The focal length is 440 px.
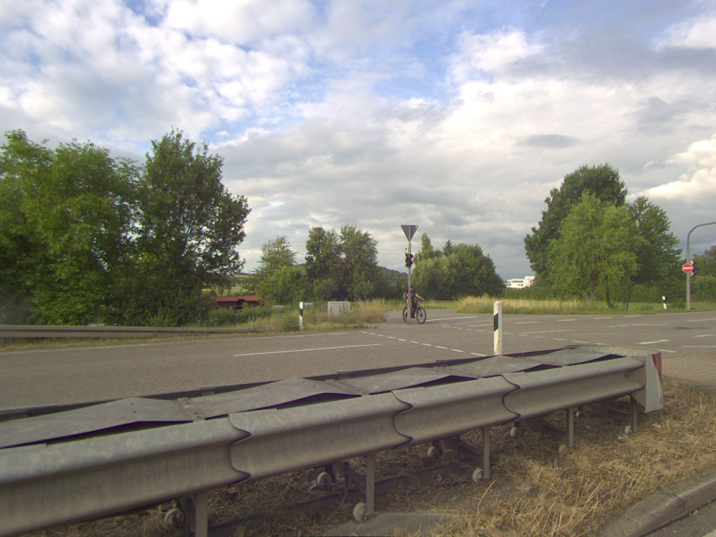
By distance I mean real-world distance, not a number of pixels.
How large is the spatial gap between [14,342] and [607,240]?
1352 inches

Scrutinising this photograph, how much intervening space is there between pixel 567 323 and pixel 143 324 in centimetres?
1492

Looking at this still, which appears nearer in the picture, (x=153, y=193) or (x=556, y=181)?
(x=153, y=193)

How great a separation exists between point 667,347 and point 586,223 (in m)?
26.8

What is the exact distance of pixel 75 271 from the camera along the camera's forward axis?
590 inches

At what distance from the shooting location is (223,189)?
17.3 metres

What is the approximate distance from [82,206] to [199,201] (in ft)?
12.4

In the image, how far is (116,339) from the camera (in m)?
12.3

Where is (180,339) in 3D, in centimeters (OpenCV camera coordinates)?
(-504, 194, 1238)

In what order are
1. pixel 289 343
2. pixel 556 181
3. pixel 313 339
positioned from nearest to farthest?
pixel 289 343
pixel 313 339
pixel 556 181

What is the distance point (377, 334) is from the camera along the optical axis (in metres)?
13.5

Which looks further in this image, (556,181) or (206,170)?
(556,181)

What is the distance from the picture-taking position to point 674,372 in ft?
22.2

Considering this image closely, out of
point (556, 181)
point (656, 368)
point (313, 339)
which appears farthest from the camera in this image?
point (556, 181)

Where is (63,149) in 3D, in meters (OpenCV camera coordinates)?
(-9.79, -3.80, 14.52)

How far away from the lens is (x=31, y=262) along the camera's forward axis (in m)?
14.5

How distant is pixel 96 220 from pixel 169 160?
3.05 meters

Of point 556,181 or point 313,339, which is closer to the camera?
point 313,339

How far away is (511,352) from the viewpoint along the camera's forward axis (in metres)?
9.17

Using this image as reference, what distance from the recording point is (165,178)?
1540 cm

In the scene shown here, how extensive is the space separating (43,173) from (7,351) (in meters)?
5.97

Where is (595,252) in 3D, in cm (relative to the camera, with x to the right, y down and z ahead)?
(1829, -120, 3423)

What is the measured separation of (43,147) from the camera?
14265mm
